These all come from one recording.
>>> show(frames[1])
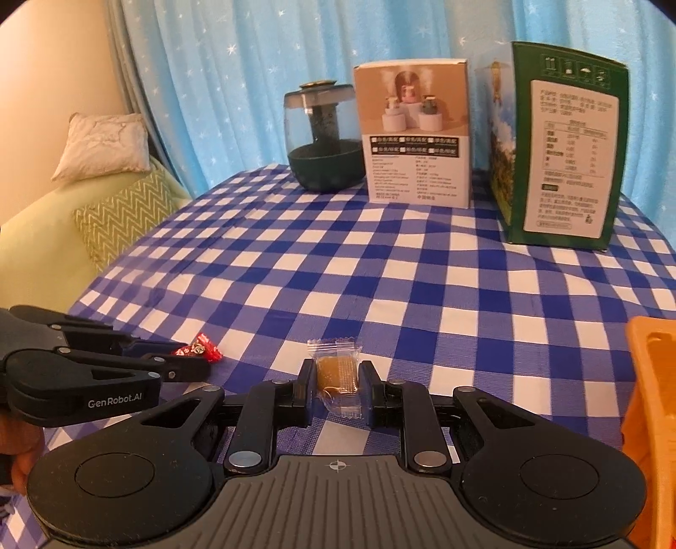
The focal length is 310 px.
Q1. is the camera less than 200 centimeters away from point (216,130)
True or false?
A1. True

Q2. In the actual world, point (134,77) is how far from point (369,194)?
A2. 130.8 centimeters

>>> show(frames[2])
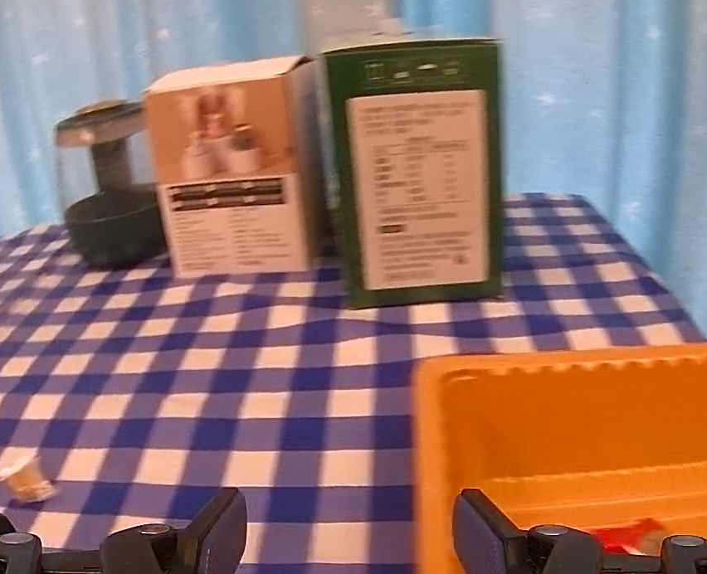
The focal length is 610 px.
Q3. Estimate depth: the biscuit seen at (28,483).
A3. 32.7 centimeters

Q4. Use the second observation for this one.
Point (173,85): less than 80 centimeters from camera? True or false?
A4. True

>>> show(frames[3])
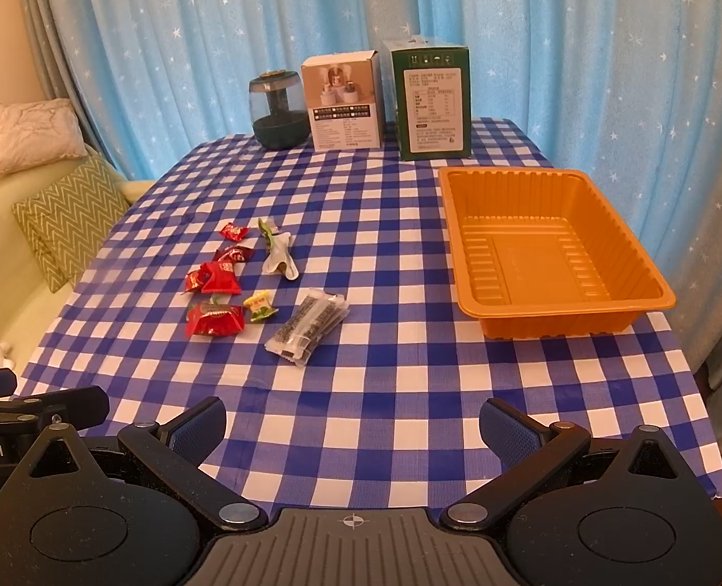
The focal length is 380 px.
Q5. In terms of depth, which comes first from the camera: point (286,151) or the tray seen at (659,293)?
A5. The tray seen at (659,293)

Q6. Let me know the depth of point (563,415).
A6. 28.5 centimeters

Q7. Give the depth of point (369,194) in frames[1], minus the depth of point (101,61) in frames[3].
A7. -63.4 centimeters

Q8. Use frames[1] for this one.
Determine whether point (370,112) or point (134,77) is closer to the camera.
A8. Point (370,112)

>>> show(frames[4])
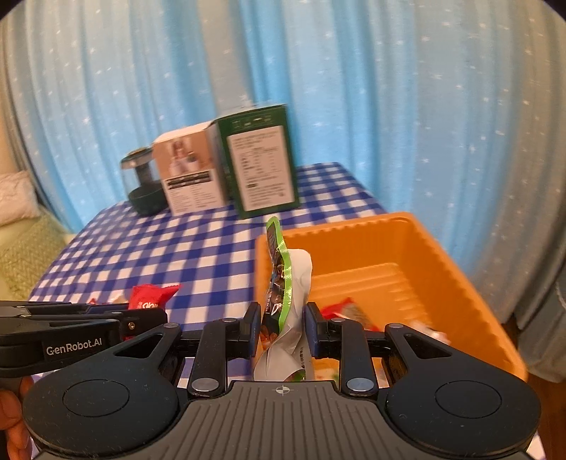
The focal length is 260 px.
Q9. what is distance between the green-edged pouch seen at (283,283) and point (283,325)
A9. 2.3 centimeters

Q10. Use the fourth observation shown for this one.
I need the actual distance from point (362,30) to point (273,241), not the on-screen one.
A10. 75.7 centimeters

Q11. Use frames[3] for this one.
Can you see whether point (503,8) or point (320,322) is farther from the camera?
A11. Point (503,8)

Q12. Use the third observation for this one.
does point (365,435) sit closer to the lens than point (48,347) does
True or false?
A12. True

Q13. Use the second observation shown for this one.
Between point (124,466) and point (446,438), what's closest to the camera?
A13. Point (446,438)

